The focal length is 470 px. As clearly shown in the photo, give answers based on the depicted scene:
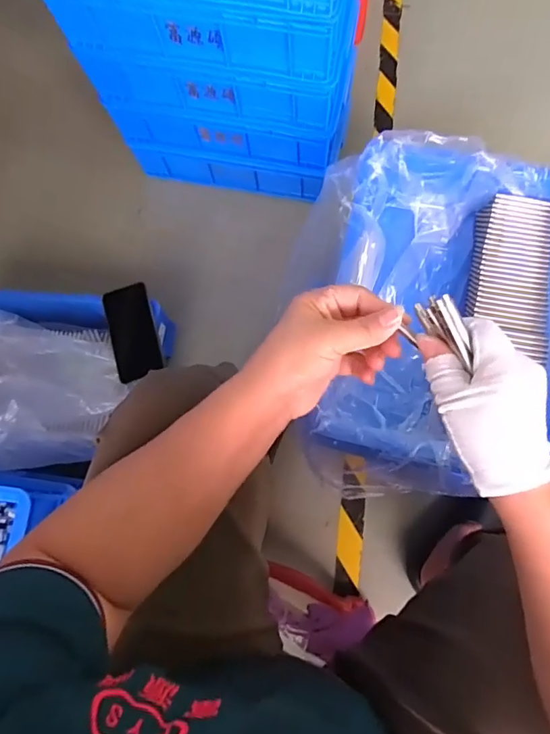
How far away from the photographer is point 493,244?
2.069ft

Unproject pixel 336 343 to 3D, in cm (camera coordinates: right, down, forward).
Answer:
(4.4, -1.7, 33.1)

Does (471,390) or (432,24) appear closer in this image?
(471,390)

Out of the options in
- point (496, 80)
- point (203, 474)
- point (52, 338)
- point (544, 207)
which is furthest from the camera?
point (496, 80)

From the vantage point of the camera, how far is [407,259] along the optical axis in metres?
0.683

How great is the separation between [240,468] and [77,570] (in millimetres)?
126

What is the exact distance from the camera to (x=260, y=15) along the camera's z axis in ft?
1.883

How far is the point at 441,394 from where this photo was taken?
1.038 ft

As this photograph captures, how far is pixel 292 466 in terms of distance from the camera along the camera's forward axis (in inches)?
32.30

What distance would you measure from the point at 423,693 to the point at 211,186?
889 mm

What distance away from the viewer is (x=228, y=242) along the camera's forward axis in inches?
39.66

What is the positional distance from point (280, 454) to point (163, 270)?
442 mm

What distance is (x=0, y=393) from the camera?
634 millimetres

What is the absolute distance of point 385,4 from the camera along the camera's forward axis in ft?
3.331

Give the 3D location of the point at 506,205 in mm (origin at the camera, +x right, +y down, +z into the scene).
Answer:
(329, -230, 639)

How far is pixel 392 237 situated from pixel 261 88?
0.300 meters

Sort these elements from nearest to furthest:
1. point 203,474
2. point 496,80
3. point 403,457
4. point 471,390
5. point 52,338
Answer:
point 471,390 < point 203,474 < point 403,457 < point 52,338 < point 496,80

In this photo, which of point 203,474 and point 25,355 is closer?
point 203,474

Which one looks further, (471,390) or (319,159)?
(319,159)

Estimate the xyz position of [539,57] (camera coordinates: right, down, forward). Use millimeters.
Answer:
(530, -619, 879)

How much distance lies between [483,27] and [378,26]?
22.6 centimetres

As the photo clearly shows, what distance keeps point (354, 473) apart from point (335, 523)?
89mm

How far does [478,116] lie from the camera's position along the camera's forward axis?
925 millimetres
